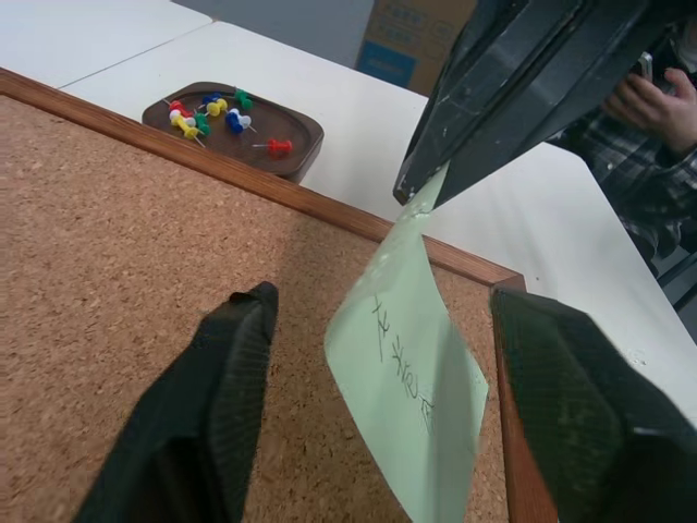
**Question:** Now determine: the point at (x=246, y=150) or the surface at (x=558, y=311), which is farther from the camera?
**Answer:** The point at (x=246, y=150).

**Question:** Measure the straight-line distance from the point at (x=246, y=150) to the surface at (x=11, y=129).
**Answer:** 0.102 m.

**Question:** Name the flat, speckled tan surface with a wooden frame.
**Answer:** A cork board

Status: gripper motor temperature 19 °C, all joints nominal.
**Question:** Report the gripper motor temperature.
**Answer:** The gripper motor temperature is 19 °C.

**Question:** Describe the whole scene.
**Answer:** A dark gripper holds a pale green note with handwriting on it above a wood-framed cork board on a white table. Behind the board sits a dark brown tray of colorful push pins. A person in a plaid shirt is partly visible at the right, and a cardboard box stands in the background.

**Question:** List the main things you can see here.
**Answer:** Cork board, paper note, push pins, tray, gripper, cardboard box, person

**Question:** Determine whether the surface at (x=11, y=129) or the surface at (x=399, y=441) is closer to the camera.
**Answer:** The surface at (x=399, y=441).

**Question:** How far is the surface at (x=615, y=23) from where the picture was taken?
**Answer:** 0.082 m.

